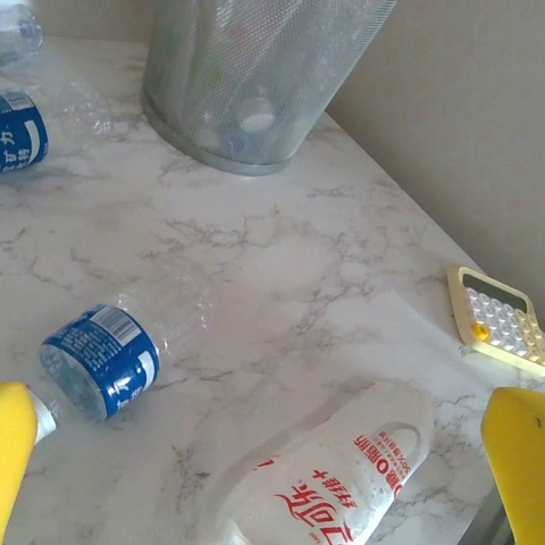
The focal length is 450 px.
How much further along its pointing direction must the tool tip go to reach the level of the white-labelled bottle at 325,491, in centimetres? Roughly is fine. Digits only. 11
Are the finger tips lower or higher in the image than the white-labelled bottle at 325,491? higher
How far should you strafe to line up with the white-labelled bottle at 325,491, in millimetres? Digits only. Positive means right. +43
